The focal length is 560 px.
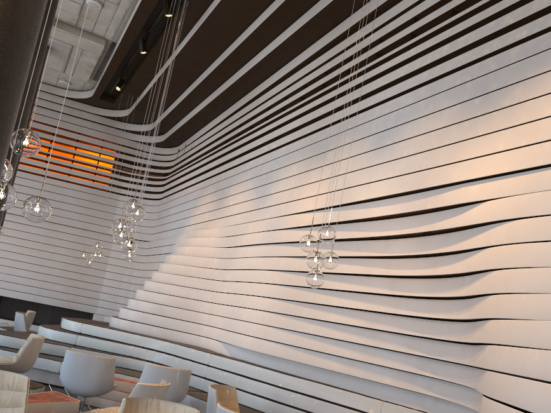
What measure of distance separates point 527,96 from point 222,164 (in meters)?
6.76

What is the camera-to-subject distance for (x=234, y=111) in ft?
35.1

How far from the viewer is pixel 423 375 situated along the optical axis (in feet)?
18.3

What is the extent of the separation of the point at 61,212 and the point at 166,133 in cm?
322

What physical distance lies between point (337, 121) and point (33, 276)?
32.1 ft

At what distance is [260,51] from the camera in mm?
8992

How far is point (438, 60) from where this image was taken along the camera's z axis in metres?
5.34

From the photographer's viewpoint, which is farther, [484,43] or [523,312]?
[484,43]

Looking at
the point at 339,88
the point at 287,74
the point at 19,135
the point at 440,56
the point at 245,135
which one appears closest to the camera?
the point at 19,135

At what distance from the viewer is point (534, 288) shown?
362cm

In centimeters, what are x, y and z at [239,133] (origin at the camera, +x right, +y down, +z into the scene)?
(-64, -129, 1019)

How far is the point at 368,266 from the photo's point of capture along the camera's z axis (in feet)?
19.1

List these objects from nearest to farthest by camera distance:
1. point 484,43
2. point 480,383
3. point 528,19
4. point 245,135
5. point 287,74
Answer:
point 480,383
point 528,19
point 484,43
point 287,74
point 245,135

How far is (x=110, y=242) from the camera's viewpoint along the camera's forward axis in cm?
1400

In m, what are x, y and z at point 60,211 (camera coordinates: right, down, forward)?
(-5.27, 0.14, 13.79)

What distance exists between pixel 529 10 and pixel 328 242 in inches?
95.6

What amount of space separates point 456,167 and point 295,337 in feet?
10.0

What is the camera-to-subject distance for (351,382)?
6.12 m

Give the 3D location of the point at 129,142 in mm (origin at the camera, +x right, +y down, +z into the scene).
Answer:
(-3755, -1642, 14591)

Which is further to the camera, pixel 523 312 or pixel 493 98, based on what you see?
pixel 493 98

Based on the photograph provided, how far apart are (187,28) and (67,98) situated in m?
5.90

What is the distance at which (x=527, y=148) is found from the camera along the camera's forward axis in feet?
13.3
